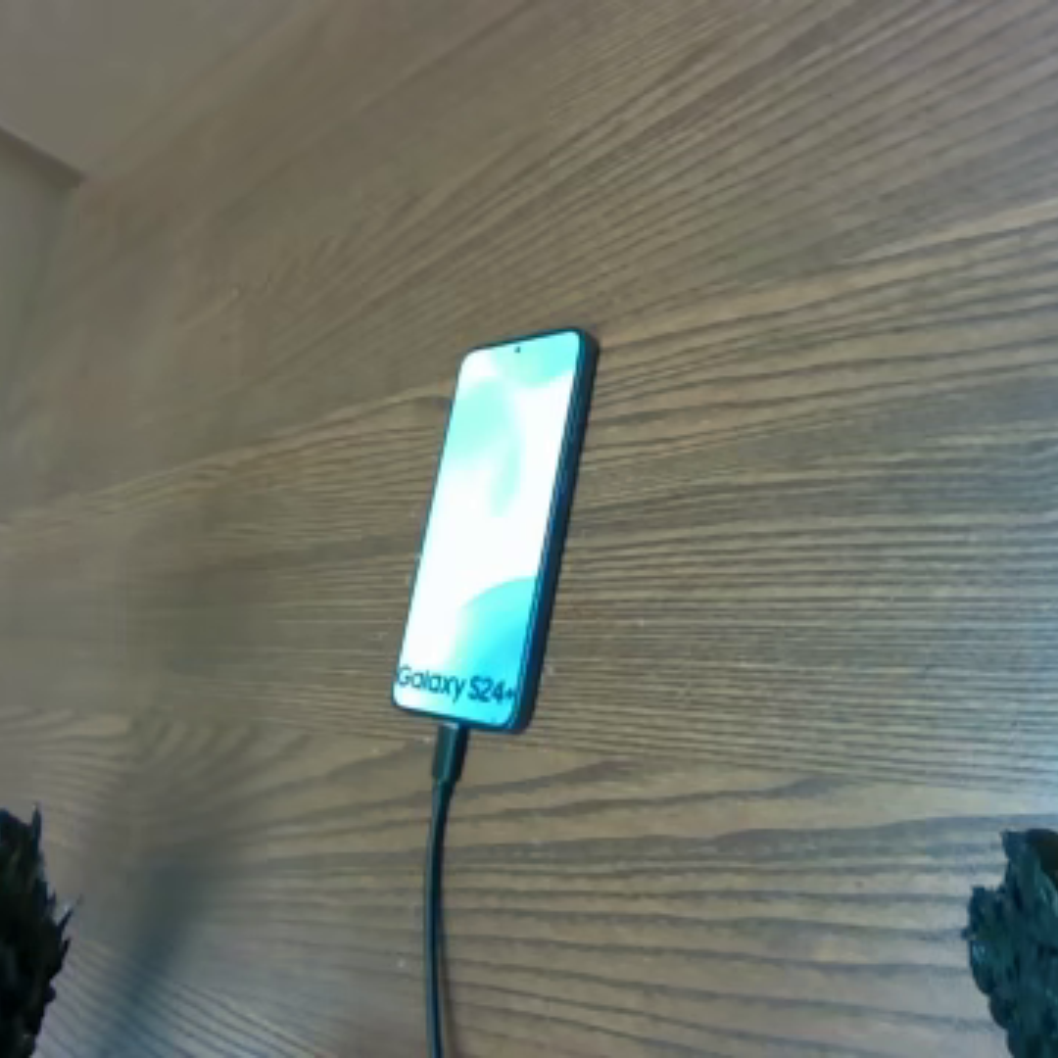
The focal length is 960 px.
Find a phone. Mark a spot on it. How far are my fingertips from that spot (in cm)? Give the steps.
Where the fingertips would meet: at (538, 874), depth ≈ 9.5 cm
Phone: at (468, 671), depth ≈ 36.5 cm
Forward = object depth - fingertip depth = 36.5 - 9.5 = 27.0 cm
Right of the fingertips ≈ -2.7 cm
Down from the fingertips ≈ 2.1 cm
Straight-line distance = sqrt(forward^2 + right^2 + down^2) = sqrt(27.0^2 + (-2.7)^2 + 2.1^2) = 27.2 cm
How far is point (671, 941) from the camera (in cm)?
28.4
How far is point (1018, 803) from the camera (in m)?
0.231
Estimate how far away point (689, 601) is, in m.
0.313
